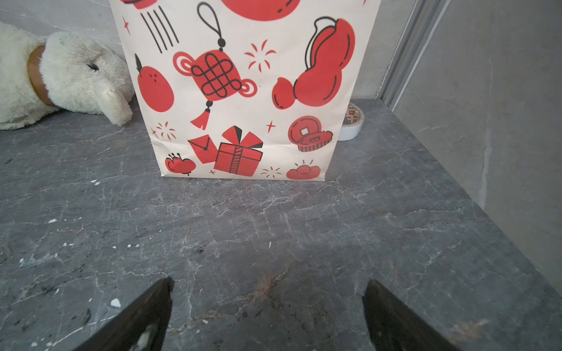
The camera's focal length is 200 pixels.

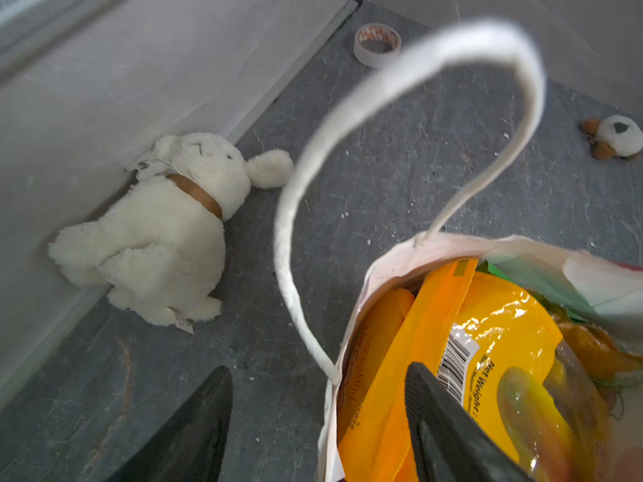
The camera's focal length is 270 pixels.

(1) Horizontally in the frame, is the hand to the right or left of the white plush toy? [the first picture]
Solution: right
